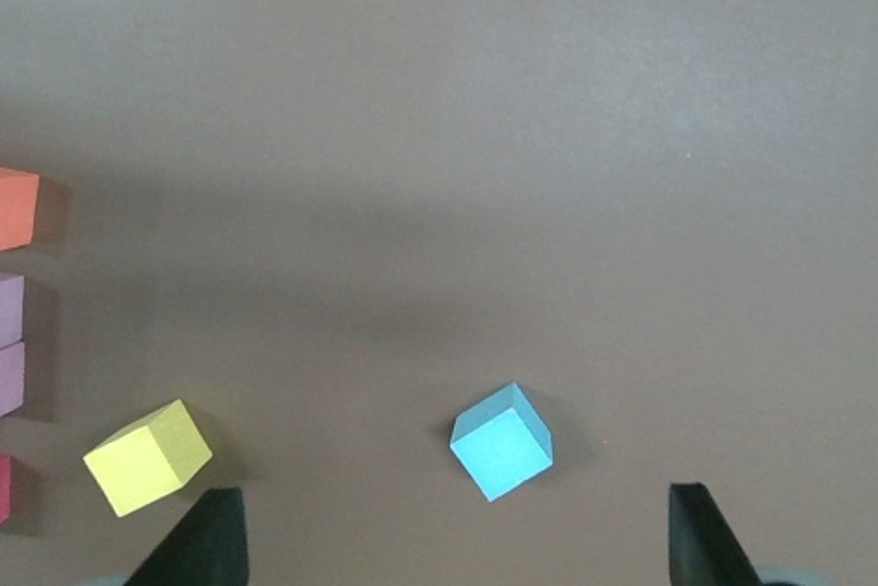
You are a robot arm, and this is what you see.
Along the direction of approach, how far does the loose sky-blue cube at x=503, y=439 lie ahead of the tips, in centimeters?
39.4 cm.
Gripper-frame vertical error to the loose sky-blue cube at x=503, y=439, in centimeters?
Down: 15.4 cm.
